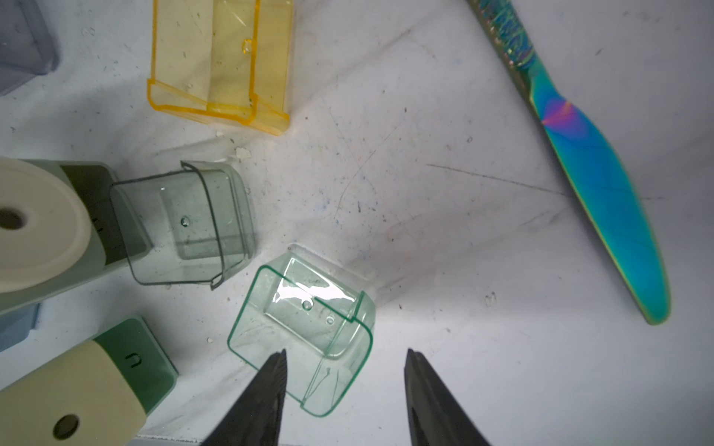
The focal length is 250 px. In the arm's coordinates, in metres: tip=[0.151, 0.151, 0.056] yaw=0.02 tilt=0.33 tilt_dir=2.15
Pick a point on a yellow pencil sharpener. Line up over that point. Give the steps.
Yellow pencil sharpener: at (221, 42)
Going straight down, the gripper lands at: (363, 304)
Offset right in the picture ≈ -0.072 m
Offset up in the picture ≈ 0.127 m
Picture right, in the arm's axes = (cos(yaw), sin(yaw)) = (cos(0.02), sin(0.02)) = (1.000, 0.020)
Picture up, in the arm's axes = (-sin(yaw), cos(yaw)) = (-0.020, 1.000)
Move = offset right × picture right + offset up × picture up = -0.072 × (1.000, 0.020) + 0.127 × (-0.020, 1.000) = (-0.075, 0.126) m
New position = tip + move = (0.151, 0.151) + (-0.075, 0.126) = (0.076, 0.277) m
Length of the move = √((-0.075)² + 0.126²) = 0.147 m
Lined up before the move (within 0.02 m)? 0.147 ≥ 0.02, so no
